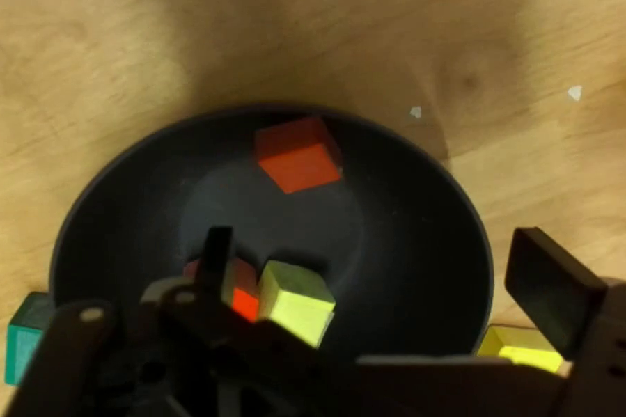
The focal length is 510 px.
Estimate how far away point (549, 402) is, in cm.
8.3
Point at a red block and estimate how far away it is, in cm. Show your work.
Pixel: (299, 156)
Edge pixels: (259, 166), (335, 145)
Size in the image = √((335 - 259)² + (166 - 145)²) = 79 px
Actual size ≈ 3.2 cm
Depth = focal length · actual size / size in the image = 510 · 3.2 / 79 = 20.7 cm
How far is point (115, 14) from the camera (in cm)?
21.2
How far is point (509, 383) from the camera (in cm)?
9.1
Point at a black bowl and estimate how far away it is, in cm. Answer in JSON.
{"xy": [269, 217], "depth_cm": 25.2}
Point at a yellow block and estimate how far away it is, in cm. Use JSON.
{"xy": [296, 301], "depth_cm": 23.2}
